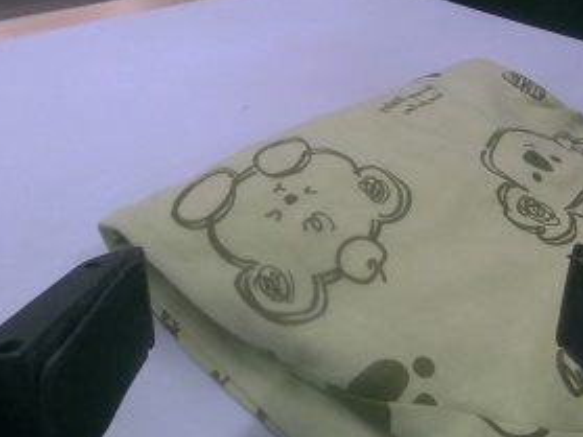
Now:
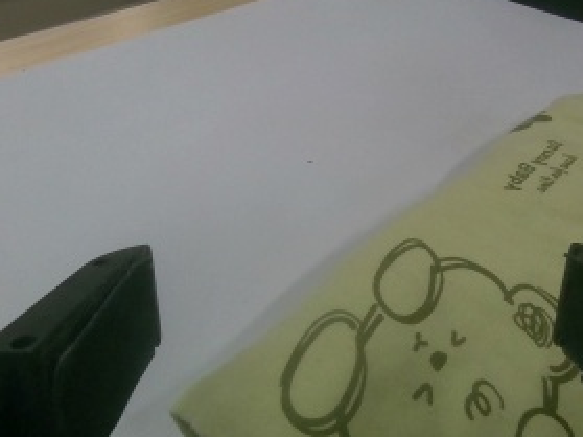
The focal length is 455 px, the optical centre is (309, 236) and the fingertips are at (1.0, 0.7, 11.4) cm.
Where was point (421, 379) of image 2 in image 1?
[274, 207]
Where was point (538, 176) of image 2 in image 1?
[406, 104]
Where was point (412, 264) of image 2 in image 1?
[289, 148]
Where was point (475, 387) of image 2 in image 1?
[313, 215]
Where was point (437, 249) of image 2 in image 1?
[312, 143]
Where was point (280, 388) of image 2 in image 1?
[173, 204]
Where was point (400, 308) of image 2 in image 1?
[270, 169]
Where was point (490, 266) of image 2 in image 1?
[349, 154]
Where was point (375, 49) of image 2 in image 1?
[317, 31]
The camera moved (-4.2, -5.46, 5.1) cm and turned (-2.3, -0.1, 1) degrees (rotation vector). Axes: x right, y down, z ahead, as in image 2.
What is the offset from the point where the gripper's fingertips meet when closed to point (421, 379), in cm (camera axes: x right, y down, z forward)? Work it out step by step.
Match in image 1: (274, 207)
Lens distortion: small
With the camera's turn undone = (274, 207) rotated by (2.3, 0.1, -1) degrees = (274, 189)
Shift in y = 189 - 379 = -190 px
Pixels from centre = 189 - 236 = -47 px
Depth = (focal length × move down - pixels from centre × move ahead) / shift = (455 × (-5.46) - (-47) × 5.1) / (-190) = (-2484.3 - (-239.7)) / (-190) = -2244.6 / (-190) = 11.8 cm
Right of the camera = (x - centre x) × depth / focal length = (421 - 309) × 11.8 / 455 = 2.9 cm
Down from the camera = (y - centre y) × depth / focal length = (379 - 236) × 11.8 / 455 = 3.7 cm
From the fingertips = (right, down, depth) - fingertips = (2.9, 3.7, 11.8) - (1.0, 0.7, 11.4) = (1.9, 3.0, 0.4) cm
Would closing now pinch that exact spot? no
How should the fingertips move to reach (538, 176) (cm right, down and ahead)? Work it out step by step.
Match in image 1: (406, 104)
Lens distortion: small
With the camera's turn undone = (406, 104) rotated by (2.3, 0.1, -1) degrees = (406, 82)
Shift in x = 406 - 538 = -132 px
Pixels from centre = 406 - 309 = 97 px
Depth = (focal length × move right - pixels from centre × move ahead) / shift = (455 × (-4.2) - 97 × 5.1) / (-132) = (-1911 - 494.7) / (-132) = -2405.7 / (-132) = 18.2 cm
Right of the camera = (x - centre x) × depth / focal length = (538 - 309) × 18.2 / 455 = 9.2 cm
Down from the camera = (y - centre y) × depth / focal length = (176 - 236) × 18.2 / 455 = -2.4 cm
From the fingertips = (right, down, depth) - fingertips = (9.2, -2.4, 18.2) - (1.0, 0.7, 11.4) = (8.2, -3.1, 6.8) cm
Would closing now pinch that exact spot? no
